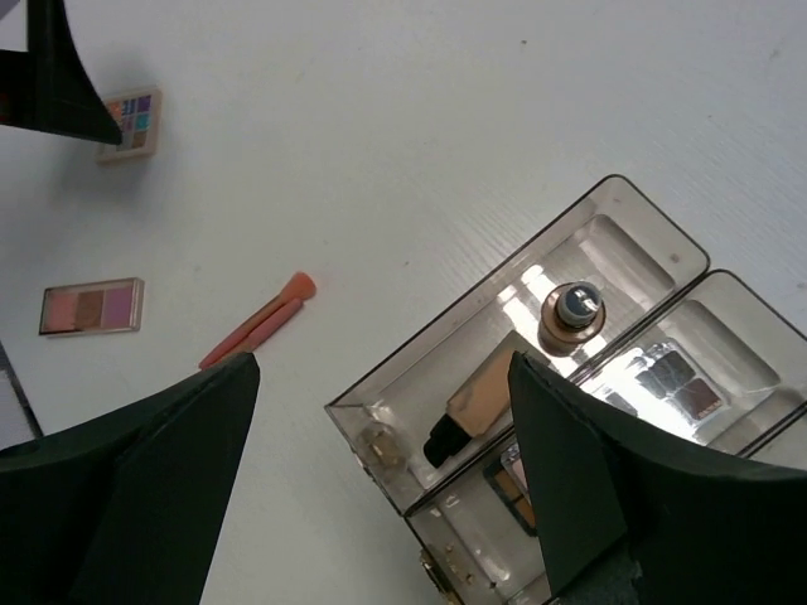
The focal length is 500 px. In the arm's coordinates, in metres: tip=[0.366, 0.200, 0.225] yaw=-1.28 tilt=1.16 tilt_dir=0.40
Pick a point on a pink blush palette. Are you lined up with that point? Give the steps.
Pink blush palette: pixel (98, 308)
Where the gripper would land if lowered vertically: (462, 404)
Offset right in the picture ≈ -0.329 m
Offset up in the picture ≈ 0.090 m
Picture right, in the arm's axes = (cos(yaw), sin(yaw)) = (cos(-1.28), sin(-1.28)) = (0.287, -0.958)
Picture up, in the arm's axes = (-sin(yaw), cos(yaw)) = (0.958, 0.287)
Move = offset right × picture right + offset up × picture up = -0.329 × (0.287, -0.958) + 0.090 × (0.958, 0.287) = (-0.008, 0.341) m
Target = tip + move = (0.366, 0.200) + (-0.008, 0.341) = (0.358, 0.541) m
Length of the move = √((-0.008)² + 0.341²) = 0.341 m
Lined up (within 0.02 m)? 0.341 ≥ 0.02, so no
